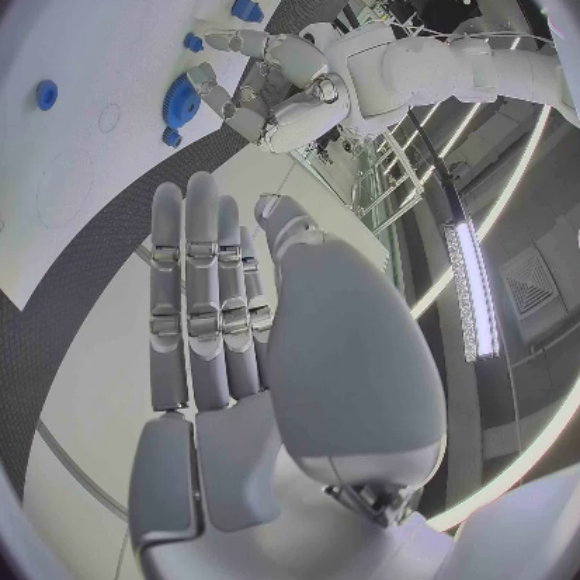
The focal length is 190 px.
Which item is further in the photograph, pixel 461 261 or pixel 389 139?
pixel 389 139

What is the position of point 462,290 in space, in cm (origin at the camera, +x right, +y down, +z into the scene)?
(52.1, 0.8, 43.4)

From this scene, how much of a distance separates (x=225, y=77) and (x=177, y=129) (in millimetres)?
104

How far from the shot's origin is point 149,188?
22.8 centimetres

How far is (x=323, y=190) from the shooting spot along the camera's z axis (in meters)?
1.097

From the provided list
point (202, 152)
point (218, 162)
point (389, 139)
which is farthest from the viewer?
point (389, 139)

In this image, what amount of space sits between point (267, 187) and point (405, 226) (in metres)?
2.338

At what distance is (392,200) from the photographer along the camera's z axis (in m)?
2.604

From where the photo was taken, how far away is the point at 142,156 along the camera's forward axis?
0.170m

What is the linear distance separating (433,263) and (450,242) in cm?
191.2

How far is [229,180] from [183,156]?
28.52 inches

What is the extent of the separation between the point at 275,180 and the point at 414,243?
7.106ft

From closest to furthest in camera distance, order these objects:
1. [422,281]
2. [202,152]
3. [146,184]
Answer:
[146,184] → [202,152] → [422,281]

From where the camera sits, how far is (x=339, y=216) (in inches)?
44.44

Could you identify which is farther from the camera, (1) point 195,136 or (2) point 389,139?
(2) point 389,139

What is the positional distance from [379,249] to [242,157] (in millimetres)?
1023

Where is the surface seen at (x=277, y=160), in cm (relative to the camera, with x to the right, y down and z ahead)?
(-7.8, -61.4, 102.9)

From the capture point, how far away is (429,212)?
213.3cm

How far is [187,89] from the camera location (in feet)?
0.494

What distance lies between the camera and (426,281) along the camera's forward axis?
77.67 inches

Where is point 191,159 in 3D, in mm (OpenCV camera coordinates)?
(-188, -196, 300)

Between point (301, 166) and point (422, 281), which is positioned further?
point (422, 281)

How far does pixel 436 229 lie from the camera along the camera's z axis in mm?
1993
